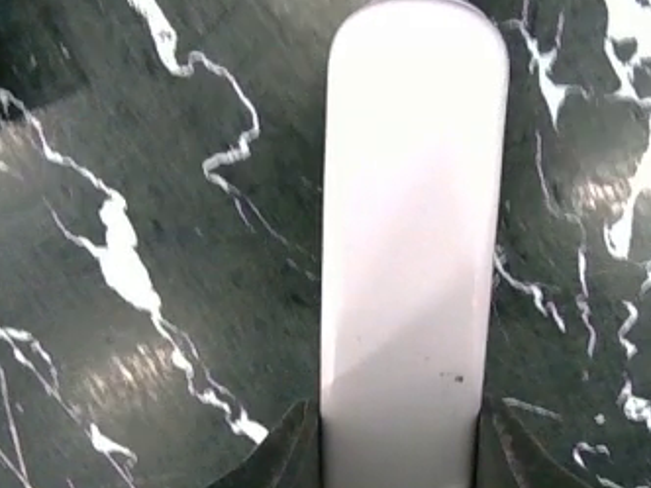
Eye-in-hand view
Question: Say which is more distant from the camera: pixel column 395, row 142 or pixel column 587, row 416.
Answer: Seen from the camera, of pixel column 395, row 142 and pixel column 587, row 416 the further one is pixel column 587, row 416.

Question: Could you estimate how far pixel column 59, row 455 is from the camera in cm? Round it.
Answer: Pixel column 59, row 455 lies at roughly 21 centimetres from the camera.

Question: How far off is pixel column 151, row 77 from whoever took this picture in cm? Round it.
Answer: Pixel column 151, row 77 sits 17 centimetres from the camera.

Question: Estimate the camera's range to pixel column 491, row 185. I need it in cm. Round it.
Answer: Along the camera's viewing axis, pixel column 491, row 185 is 12 centimetres out.

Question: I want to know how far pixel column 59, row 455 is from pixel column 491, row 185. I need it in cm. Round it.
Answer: Measured in 3D, the distance from pixel column 59, row 455 to pixel column 491, row 185 is 15 centimetres.

